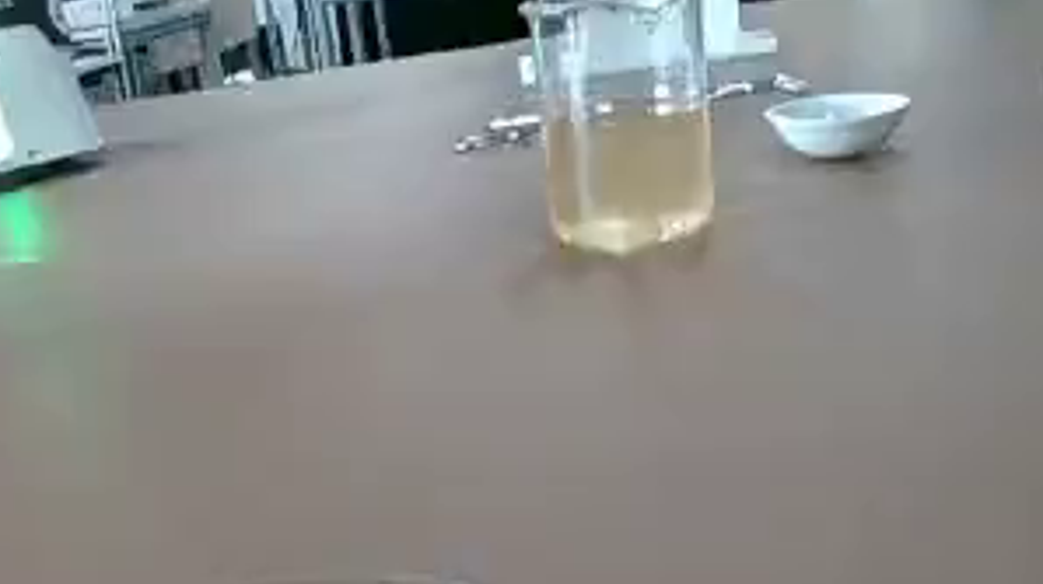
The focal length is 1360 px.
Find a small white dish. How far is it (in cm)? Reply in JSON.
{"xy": [824, 127], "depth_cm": 65.2}
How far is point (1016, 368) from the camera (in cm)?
36.9
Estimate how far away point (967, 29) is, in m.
1.089
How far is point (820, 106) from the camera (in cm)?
68.5
